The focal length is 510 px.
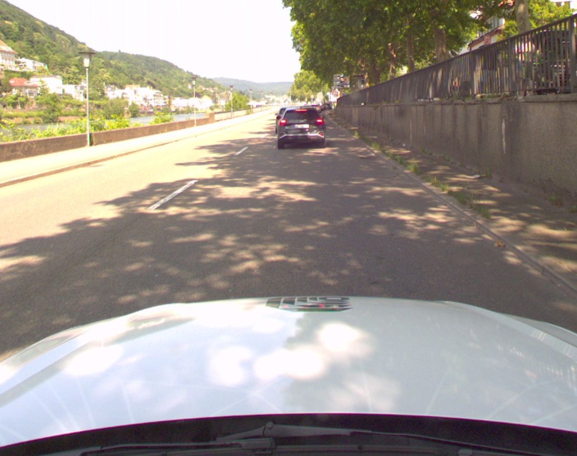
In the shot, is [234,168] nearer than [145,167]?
Yes

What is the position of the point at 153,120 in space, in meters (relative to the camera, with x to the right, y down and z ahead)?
(-10.23, -7.95, 38.12)

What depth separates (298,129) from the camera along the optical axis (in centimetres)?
1777

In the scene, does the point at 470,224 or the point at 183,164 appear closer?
the point at 470,224

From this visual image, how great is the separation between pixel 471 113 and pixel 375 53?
3352cm

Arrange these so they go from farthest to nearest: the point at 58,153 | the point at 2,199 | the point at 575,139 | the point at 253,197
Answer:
the point at 58,153 → the point at 2,199 → the point at 253,197 → the point at 575,139

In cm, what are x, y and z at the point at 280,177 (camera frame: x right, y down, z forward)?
(-19, -113, 1135)

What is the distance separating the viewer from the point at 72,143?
21.4 metres

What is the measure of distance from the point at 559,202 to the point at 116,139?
23.3 meters

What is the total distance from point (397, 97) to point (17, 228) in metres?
15.4

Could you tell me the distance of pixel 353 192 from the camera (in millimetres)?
9088

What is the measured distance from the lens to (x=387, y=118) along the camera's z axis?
69.1 ft

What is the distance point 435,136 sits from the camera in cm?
1301

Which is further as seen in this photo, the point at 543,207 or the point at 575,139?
the point at 543,207

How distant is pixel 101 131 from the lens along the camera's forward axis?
87.1 ft

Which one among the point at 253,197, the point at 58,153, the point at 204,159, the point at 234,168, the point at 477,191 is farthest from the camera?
the point at 58,153

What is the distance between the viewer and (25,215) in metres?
8.04

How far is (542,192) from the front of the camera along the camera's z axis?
7.22 meters

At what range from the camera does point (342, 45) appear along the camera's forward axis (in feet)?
126

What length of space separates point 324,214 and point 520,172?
3.19 meters

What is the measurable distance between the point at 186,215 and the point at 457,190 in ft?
13.2

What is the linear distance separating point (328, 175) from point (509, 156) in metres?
4.30

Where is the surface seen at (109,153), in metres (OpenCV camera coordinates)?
(-6.70, -2.77, 19.22)
